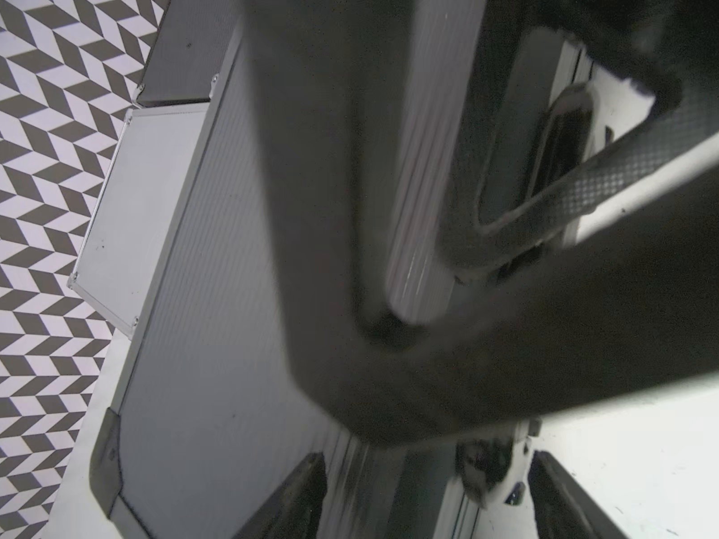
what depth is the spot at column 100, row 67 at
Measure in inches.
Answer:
approx. 18.9 in
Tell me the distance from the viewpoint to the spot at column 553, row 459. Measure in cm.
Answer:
approx. 7.6 cm
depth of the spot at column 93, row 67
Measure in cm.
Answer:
approx. 47.6 cm
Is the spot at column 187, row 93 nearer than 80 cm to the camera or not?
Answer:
yes
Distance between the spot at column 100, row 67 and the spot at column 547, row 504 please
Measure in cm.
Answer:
approx. 66.5 cm
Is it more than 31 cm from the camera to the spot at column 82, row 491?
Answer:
yes
